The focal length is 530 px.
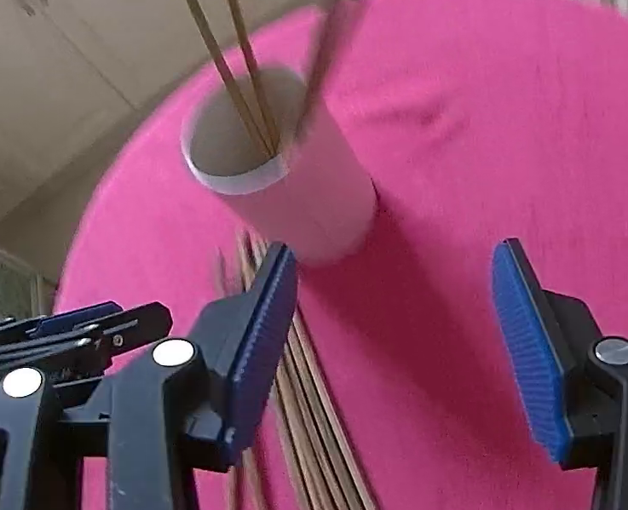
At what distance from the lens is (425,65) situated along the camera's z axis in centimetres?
36.5

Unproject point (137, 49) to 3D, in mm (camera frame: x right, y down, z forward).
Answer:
(-487, -517, 1277)

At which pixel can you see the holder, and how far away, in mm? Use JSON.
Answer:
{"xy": [296, 183], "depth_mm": 260}

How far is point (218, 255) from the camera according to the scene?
375 mm

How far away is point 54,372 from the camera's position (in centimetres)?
18.0

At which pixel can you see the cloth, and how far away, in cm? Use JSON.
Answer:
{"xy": [602, 192], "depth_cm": 28.4}

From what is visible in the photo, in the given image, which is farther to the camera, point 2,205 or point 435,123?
point 2,205

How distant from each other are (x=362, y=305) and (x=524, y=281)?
223mm

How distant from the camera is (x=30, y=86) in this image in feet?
3.961

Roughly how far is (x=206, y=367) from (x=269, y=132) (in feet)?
0.751

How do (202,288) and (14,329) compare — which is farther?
(202,288)

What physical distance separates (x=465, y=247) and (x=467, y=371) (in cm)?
7.6

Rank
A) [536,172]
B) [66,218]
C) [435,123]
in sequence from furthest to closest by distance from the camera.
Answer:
[66,218] > [435,123] > [536,172]

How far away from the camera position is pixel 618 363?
0.074m

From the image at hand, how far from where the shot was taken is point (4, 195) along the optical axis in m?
1.451

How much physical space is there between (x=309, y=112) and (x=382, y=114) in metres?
0.131

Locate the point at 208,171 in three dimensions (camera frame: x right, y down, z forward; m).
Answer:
(-0.060, -0.045, 0.289)

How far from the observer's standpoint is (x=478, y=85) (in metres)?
0.342

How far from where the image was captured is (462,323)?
29.4 cm
